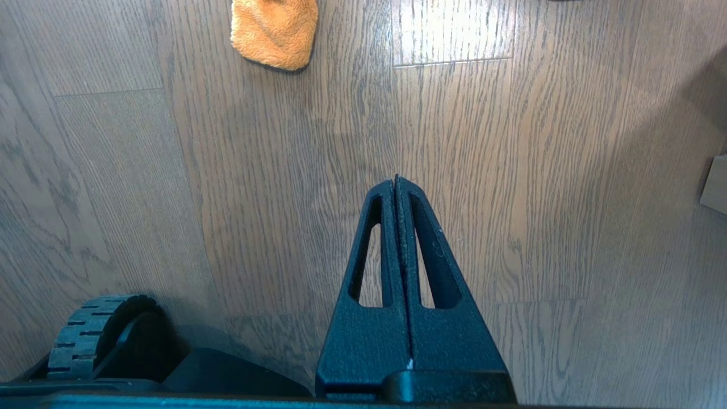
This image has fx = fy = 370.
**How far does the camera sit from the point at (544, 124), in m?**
0.41m

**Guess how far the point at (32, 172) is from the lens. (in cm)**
44cm

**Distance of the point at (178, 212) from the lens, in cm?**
45cm

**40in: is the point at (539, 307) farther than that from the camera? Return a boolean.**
false

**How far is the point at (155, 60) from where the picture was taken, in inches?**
15in

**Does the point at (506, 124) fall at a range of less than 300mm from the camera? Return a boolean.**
false

